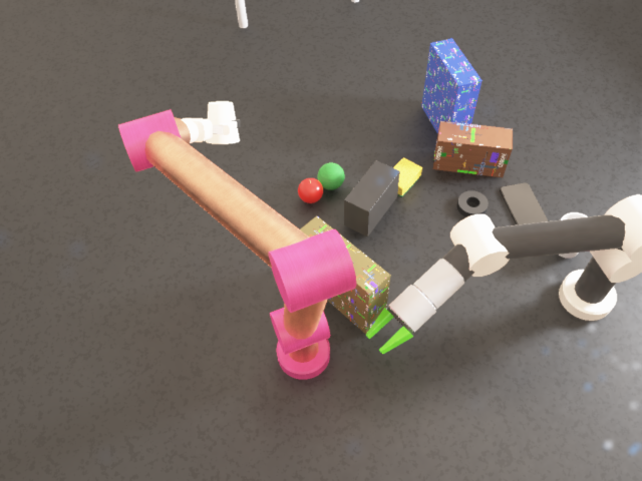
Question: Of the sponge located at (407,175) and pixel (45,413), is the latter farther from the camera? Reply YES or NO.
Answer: NO

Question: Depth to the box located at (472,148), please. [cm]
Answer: About 140 cm

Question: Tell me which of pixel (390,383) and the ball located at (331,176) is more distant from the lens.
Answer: The ball located at (331,176)

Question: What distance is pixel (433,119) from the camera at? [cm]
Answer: About 156 cm

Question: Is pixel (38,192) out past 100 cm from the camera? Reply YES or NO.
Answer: YES

